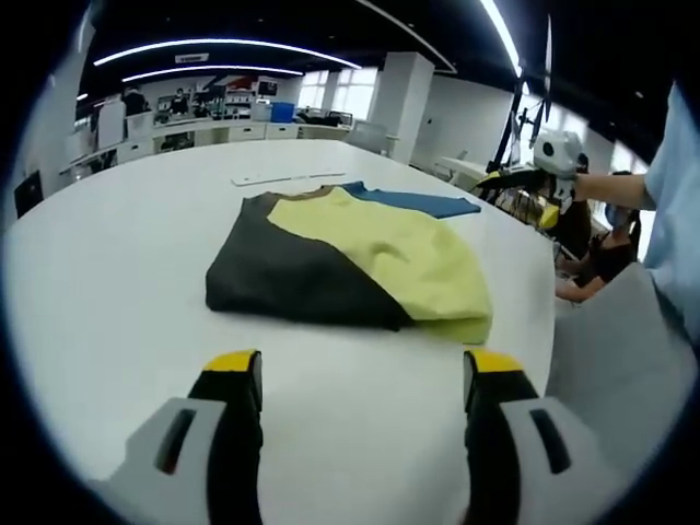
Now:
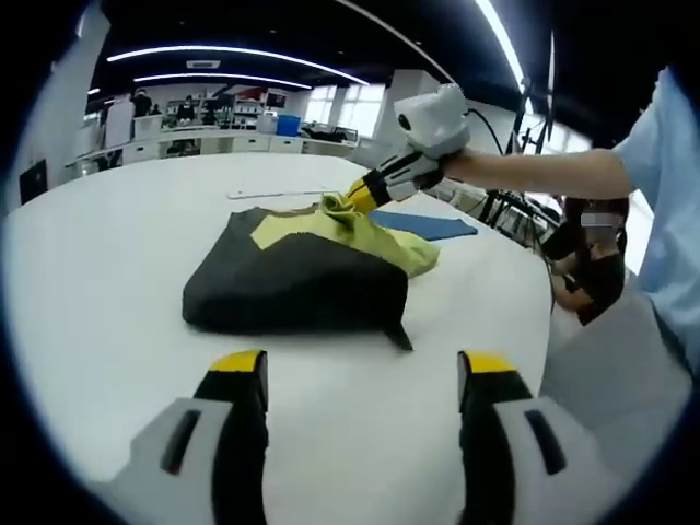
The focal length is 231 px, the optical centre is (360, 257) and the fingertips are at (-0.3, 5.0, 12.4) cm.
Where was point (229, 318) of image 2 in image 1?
[251, 302]
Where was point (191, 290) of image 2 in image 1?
[214, 275]
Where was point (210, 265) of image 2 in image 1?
[230, 249]
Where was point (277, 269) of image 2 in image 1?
[293, 252]
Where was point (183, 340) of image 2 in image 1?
[206, 327]
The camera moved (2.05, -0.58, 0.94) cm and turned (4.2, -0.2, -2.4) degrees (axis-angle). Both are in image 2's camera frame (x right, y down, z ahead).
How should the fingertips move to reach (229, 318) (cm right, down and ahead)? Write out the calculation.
Match in image 1: (251, 302)
Lens distortion: too large to triangulate
Depth by eye ≈ 15.9 cm
Right of the camera ≈ -10.5 cm
Down from the camera ≈ 5.0 cm
From the fingertips = (right, down, depth) − fingertips = (-10.5, 5.0, 15.9) − (-0.3, 5.0, 12.4) = (-10.2, 0.0, 3.5) cm
Between the fingers? no
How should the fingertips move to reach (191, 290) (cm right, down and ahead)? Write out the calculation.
Match in image 1: (214, 275)
Lens distortion: too large to triangulate
Depth by eye ≈ 16.2 cm
Right of the camera ≈ -14.8 cm
Down from the camera ≈ 2.9 cm
From the fingertips = (right, down, depth) − fingertips = (-14.8, 2.9, 16.2) − (-0.3, 5.0, 12.4) = (-14.5, -2.1, 3.8) cm
Between the fingers? no
